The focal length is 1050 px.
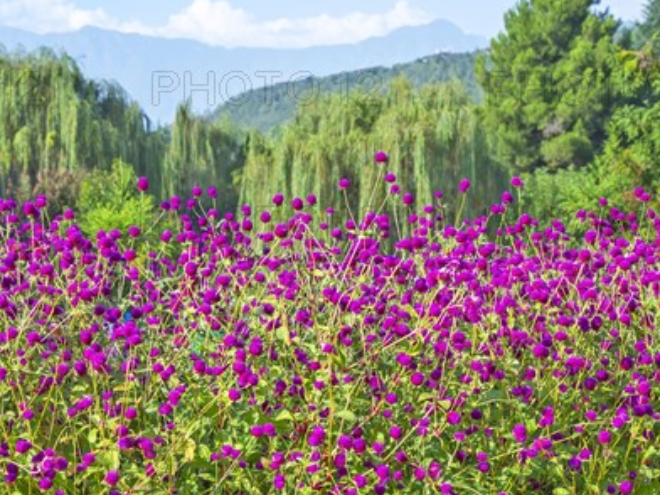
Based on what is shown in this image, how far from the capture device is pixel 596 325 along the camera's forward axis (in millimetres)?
4145

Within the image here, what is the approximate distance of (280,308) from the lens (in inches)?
157

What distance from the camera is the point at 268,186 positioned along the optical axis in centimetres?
1538

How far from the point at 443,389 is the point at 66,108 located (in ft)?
41.9

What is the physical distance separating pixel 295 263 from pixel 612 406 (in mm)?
1433

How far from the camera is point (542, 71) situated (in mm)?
32803

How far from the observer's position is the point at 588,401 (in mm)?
4224

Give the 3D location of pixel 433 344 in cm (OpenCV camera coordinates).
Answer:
(40, 37, 403)

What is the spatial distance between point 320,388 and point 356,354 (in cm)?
49

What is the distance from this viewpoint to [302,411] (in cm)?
390

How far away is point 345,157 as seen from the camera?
1518 cm

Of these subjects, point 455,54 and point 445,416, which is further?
point 455,54

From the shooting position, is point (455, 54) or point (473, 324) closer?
point (473, 324)

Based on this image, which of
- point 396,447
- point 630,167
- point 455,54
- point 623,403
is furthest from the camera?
point 455,54

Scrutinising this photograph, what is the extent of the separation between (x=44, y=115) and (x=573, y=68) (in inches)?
811

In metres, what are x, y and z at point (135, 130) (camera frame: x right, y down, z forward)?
(-3.05, -1.83, 16.43)

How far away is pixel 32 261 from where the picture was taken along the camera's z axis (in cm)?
444

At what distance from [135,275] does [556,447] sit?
1928mm

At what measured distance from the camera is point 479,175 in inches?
635

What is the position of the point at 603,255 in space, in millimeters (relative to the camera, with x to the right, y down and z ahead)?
(1385, 39, 5327)

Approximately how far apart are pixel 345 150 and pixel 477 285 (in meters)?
11.2

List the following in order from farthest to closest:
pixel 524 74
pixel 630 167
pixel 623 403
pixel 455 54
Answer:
pixel 455 54 → pixel 524 74 → pixel 630 167 → pixel 623 403

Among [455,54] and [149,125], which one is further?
[455,54]
